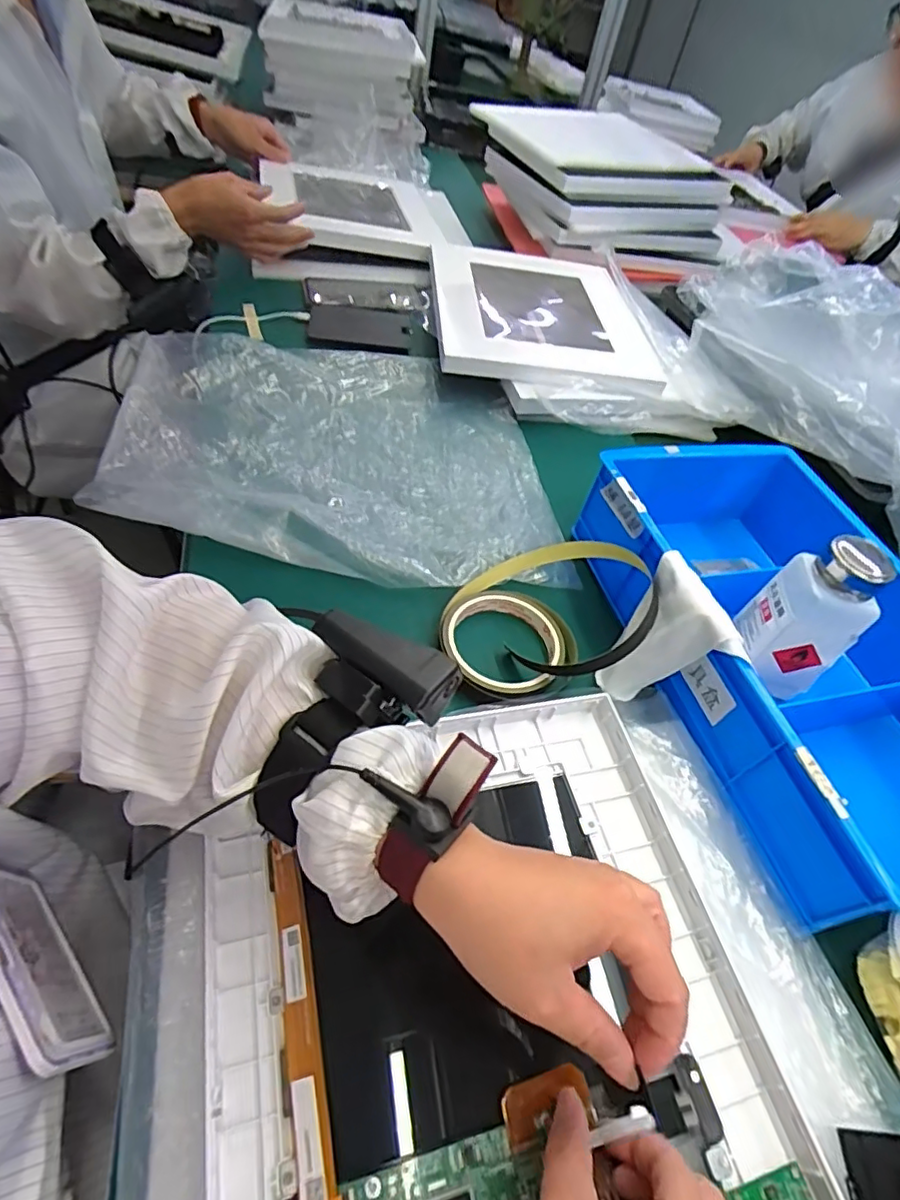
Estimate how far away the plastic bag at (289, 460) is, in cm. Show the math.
Edges: (112, 431), (562, 537)
Physical size ≈ 43.3 cm
Size in the image = √((562 - 112)² + (537 - 431)²) = 462 px
Focal length ≈ 590 px
Depth = focal length · physical size / size in the image = 590 · 43.3 / 462 = 55.3 cm
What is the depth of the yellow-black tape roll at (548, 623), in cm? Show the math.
Edges: (442, 650), (652, 577)
Physical size ≈ 16.2 cm
Size in the image = √((652 - 442)² + (650 - 577)²) = 222 px
Depth = focal length · physical size / size in the image = 590 · 16.2 / 222 = 43.1 cm
